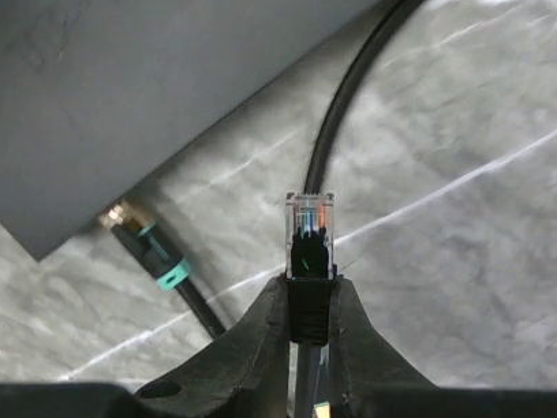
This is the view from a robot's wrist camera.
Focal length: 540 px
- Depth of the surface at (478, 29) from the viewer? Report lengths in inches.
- The depth is 6.7 in.
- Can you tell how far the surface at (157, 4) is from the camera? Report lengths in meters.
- Depth: 0.157 m.
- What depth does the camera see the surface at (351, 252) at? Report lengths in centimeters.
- Its depth is about 19.8 cm.
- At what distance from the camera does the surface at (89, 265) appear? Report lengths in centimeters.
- Depth: 21.2 cm.
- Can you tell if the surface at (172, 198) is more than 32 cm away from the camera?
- No.
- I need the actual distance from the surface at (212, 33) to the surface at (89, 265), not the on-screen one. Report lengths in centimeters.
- 10.5 cm
